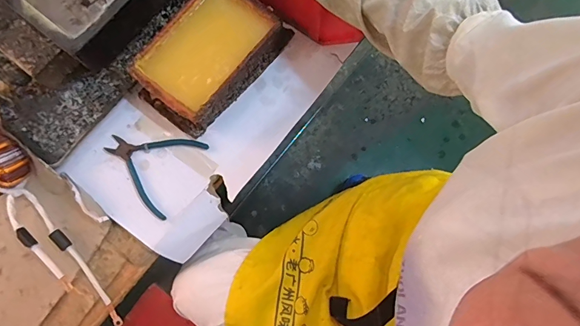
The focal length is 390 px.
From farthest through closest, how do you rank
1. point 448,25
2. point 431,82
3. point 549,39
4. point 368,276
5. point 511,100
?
point 368,276 → point 431,82 → point 448,25 → point 511,100 → point 549,39

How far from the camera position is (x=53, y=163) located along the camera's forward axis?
568 mm

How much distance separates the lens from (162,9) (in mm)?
630

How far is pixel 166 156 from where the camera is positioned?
1.926ft

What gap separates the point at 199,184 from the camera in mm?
579

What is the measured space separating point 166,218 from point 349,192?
27.3 cm

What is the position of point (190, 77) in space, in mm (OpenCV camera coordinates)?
(-145, -124, 560)

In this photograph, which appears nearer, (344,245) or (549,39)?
(549,39)

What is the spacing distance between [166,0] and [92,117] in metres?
0.22

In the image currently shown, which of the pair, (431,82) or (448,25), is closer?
(448,25)

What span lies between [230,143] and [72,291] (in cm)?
31.3

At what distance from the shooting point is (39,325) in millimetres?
561

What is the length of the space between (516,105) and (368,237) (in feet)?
0.91

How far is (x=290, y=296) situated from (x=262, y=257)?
0.235 ft

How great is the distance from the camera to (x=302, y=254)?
0.55 m

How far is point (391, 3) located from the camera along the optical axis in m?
0.44

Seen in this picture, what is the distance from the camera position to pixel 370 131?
4.726 feet

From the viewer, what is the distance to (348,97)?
1439mm

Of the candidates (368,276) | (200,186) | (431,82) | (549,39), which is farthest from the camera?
(200,186)

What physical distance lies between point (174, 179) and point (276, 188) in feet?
2.60

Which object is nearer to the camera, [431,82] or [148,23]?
[431,82]

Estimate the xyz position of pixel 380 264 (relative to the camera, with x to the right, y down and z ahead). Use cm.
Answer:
(12.3, 13.7, 52.4)

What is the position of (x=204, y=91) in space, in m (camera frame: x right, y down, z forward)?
(-0.123, -0.103, 0.555)
